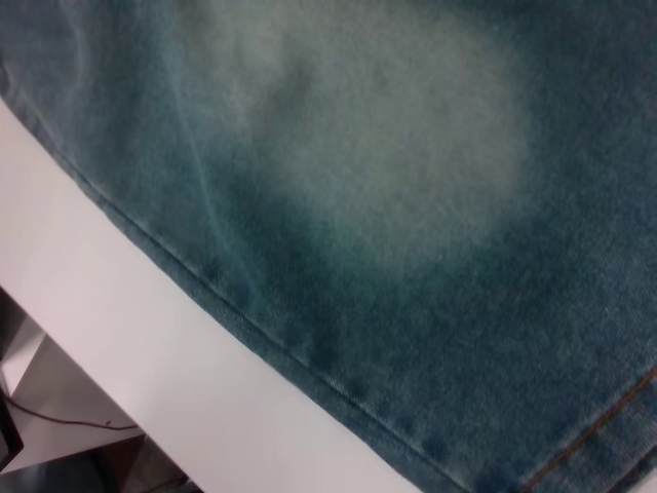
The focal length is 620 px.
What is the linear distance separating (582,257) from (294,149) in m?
0.12

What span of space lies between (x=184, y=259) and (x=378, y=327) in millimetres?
100

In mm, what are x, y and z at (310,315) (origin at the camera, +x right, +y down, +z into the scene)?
(-10, 27, 250)

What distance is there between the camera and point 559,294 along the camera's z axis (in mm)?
207

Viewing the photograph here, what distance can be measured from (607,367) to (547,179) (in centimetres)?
6.4

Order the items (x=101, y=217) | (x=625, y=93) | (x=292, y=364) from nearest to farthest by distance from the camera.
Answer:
(x=625, y=93)
(x=292, y=364)
(x=101, y=217)

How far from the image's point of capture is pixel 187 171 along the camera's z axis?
0.28m

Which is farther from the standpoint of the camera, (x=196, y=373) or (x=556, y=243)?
(x=196, y=373)

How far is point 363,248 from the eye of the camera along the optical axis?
24.1 cm

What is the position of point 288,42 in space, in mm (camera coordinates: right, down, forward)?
(-19, -86, 261)

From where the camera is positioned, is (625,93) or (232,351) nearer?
(625,93)

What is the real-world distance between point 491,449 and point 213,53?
20.0cm

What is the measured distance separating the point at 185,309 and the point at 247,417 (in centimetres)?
5.7

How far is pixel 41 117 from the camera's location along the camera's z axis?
1.082ft

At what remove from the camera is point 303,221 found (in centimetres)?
25.4

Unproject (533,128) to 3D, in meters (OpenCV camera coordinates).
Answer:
(0.067, -0.041, 0.213)

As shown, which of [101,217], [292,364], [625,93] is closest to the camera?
[625,93]

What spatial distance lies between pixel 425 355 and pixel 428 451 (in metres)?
0.03

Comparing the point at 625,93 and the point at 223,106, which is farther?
the point at 223,106

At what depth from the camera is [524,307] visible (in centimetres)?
21.2

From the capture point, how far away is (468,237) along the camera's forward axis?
0.729 ft

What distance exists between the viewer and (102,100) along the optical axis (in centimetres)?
30.4

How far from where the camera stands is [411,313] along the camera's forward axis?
0.23 meters
